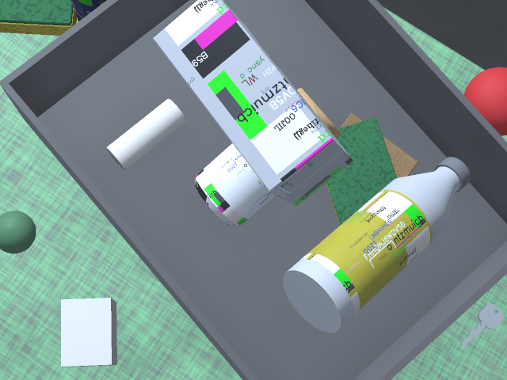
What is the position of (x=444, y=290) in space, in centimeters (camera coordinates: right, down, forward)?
(18.4, 9.7, 86.8)

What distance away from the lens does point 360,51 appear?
35.03 inches

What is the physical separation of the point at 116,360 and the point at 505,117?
42.9 centimetres

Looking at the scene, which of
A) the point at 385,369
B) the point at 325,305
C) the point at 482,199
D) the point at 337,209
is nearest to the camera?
the point at 325,305

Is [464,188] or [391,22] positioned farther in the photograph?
[464,188]

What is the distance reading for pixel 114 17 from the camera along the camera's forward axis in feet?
2.648

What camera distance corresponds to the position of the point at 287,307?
0.856 meters

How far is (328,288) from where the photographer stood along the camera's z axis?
69.4cm

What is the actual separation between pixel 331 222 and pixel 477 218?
14.4 cm

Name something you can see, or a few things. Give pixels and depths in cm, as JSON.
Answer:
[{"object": "ball", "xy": [16, 232], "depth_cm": 81.8}, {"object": "key", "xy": [486, 321], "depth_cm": 86.5}]

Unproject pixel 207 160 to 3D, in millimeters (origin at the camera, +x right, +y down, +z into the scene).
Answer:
(-44, -29, 879)

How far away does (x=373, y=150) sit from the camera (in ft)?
2.724

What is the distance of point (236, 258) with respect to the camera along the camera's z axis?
2.828 ft

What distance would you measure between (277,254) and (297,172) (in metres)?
0.198

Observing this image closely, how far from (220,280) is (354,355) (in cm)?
14.5

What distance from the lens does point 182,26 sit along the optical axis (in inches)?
28.15

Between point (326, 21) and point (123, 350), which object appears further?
point (326, 21)

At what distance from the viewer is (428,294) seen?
86.7cm
